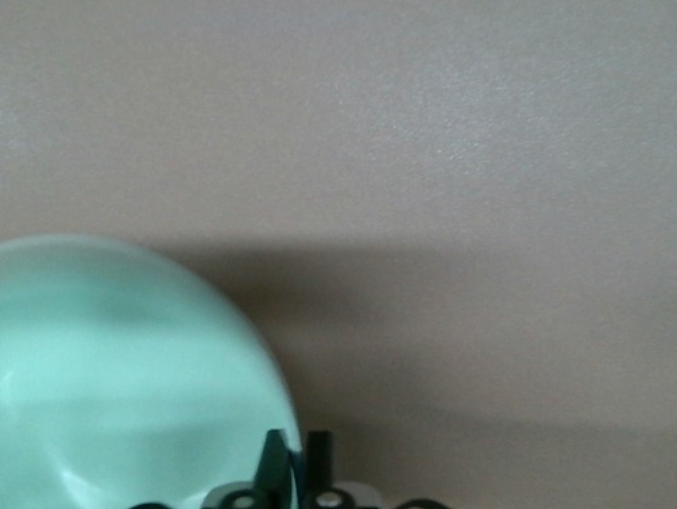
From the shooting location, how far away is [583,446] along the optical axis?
0.609 feet

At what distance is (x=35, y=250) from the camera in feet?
0.594

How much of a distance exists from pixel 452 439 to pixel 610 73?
0.446ft

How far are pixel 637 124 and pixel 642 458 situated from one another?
11.7cm

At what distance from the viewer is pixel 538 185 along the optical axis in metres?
0.177

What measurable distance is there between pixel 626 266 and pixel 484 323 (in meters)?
0.051

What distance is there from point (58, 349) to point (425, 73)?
0.514 ft

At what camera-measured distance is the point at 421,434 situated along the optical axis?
0.189 meters

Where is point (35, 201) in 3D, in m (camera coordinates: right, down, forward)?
(-0.111, -0.019, 0.190)

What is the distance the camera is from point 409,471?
191mm

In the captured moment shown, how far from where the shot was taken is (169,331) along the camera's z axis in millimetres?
180

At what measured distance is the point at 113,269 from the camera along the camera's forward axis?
0.179 metres

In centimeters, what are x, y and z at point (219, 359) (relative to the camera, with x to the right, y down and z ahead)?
(-4.2, 3.7, 18.1)

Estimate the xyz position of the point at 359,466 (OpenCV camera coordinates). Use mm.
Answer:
(8, 79, 193)

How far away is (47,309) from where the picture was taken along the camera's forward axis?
17.3cm

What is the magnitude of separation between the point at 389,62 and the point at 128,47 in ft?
0.295

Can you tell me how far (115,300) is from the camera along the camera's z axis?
0.176m

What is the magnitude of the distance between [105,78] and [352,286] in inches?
4.46
